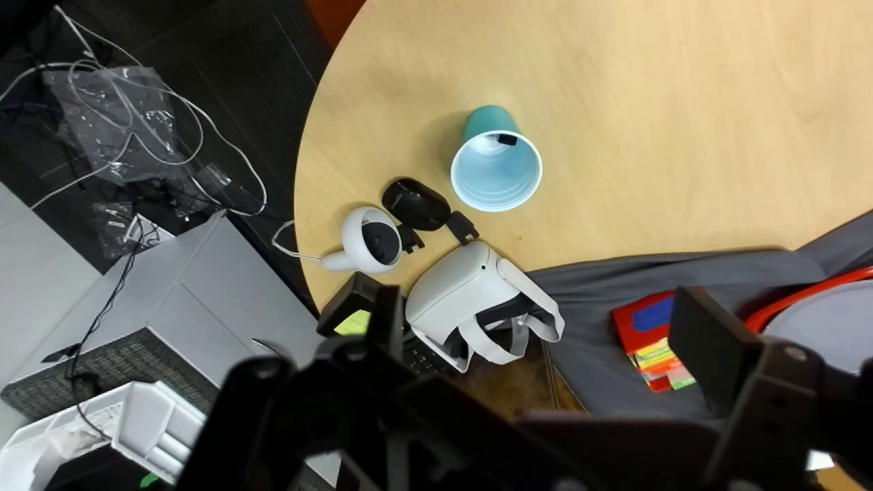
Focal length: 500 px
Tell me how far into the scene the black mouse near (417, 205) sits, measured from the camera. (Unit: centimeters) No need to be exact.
Approx. 64 cm.

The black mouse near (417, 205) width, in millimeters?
Approx. 56 mm.

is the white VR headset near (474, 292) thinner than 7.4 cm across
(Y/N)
N.

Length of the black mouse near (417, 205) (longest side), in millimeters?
Approx. 89 mm.

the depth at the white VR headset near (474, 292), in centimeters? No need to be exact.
Approx. 66 cm.

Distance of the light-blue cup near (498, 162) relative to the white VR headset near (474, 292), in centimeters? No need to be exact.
Approx. 17 cm.

